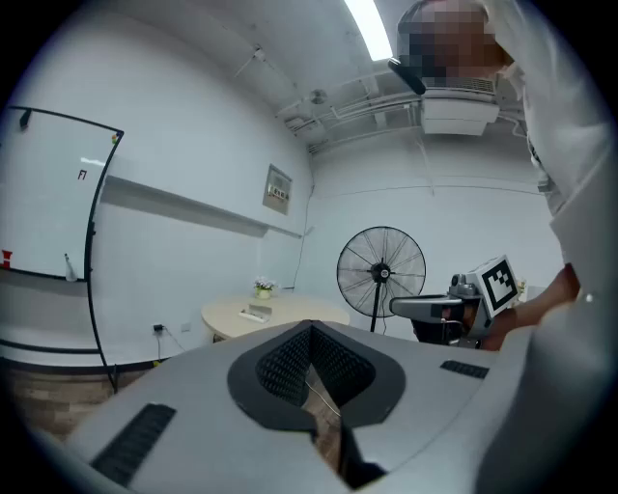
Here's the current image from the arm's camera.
The distance from the little flower pot near 263,287 to point 347,289 is 2.5 ft.
Taking depth into account, the small pale flat case near 254,314 and point 181,239 are 3.1 ft apart.
The range from the camera to the little flower pot near 263,287 is 3.6 ft.
The small pale flat case near 254,314 lies at roughly 2.4 ft from the camera.
